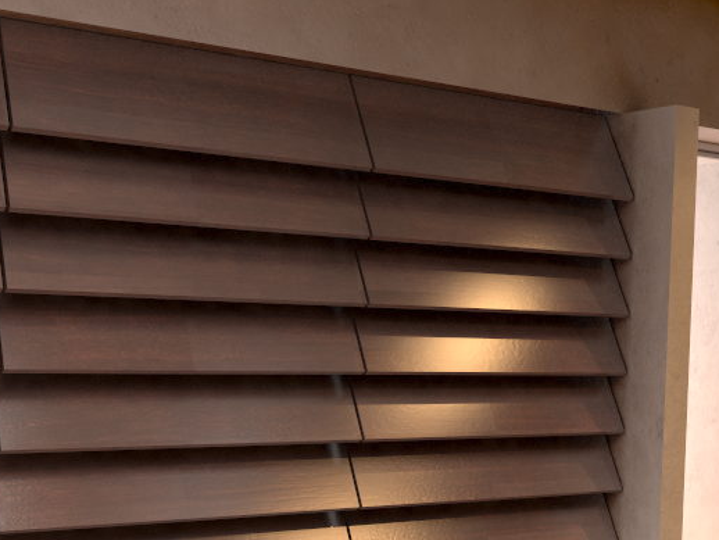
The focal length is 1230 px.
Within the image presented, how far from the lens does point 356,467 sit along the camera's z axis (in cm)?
349

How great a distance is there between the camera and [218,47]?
3.34 m

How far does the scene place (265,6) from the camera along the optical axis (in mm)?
3384

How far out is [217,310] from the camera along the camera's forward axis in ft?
10.9

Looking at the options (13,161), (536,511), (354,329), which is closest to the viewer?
(13,161)

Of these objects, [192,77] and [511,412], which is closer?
[192,77]

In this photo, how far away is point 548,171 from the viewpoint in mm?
3809

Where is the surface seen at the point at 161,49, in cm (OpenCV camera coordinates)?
(-51, -58, 331)

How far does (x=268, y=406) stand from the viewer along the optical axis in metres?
3.35

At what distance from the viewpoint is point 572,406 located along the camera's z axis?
12.7ft

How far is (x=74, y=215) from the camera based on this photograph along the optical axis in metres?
3.05

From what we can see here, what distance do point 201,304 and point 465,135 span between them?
0.98 metres

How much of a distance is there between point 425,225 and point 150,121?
2.80ft

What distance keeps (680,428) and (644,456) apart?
0.48 feet

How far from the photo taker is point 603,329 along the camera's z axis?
13.1 ft

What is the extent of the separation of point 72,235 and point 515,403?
4.72 feet

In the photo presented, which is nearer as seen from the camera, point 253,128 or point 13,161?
point 13,161

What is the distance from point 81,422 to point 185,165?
712 mm

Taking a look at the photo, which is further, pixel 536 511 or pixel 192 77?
pixel 536 511

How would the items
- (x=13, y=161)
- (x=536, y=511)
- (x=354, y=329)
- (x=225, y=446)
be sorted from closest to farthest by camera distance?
(x=13, y=161)
(x=225, y=446)
(x=354, y=329)
(x=536, y=511)

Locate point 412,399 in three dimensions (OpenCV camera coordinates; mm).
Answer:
(157, 378, 3588)

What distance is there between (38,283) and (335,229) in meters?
0.81

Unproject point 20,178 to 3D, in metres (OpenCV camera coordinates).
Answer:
(-0.80, -0.22, 3.02)
